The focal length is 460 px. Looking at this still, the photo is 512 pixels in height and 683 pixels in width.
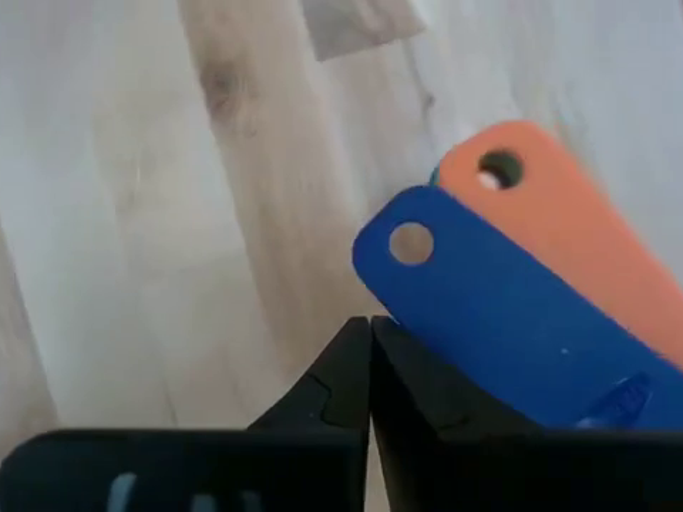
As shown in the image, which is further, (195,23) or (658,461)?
(195,23)

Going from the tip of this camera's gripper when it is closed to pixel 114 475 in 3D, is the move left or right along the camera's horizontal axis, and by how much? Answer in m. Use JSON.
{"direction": "left", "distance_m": 0.024}

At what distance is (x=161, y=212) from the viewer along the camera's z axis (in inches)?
6.68

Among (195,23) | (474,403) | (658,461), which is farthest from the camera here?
(195,23)

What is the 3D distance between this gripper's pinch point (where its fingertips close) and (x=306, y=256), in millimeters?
67

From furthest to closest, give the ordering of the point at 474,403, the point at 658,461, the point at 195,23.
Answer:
the point at 195,23
the point at 474,403
the point at 658,461

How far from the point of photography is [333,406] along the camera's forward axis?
6.5 cm

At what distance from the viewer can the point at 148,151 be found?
0.169 metres

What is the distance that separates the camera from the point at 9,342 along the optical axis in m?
0.170

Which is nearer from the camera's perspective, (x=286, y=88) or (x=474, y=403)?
(x=474, y=403)

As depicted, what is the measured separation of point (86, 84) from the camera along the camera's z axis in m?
0.168

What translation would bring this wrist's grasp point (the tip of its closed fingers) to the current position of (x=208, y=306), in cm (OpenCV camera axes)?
(-5.6, -0.1, 6.1)

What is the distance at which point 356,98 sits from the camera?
170 mm

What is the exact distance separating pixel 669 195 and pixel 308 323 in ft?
0.456

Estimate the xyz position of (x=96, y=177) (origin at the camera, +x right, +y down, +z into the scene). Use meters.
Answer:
(-0.091, -0.029, 0.169)

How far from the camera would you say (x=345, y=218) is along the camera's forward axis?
17.0cm

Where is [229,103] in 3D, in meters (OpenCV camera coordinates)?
(-0.041, -0.056, 0.169)

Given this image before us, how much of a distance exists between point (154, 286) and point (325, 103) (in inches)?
3.62

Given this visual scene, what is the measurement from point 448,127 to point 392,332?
0.101 metres

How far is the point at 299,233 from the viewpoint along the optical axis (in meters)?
0.170

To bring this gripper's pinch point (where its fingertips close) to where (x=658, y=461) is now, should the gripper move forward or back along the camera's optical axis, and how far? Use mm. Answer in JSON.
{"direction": "back", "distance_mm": 73}

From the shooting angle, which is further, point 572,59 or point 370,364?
point 572,59

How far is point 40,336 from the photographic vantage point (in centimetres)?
17.0

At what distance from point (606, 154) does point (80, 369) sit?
0.209 m

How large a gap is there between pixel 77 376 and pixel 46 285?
0.118 feet

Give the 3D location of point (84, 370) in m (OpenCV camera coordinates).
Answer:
(-0.096, 0.043, 0.170)

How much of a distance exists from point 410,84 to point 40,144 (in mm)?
138
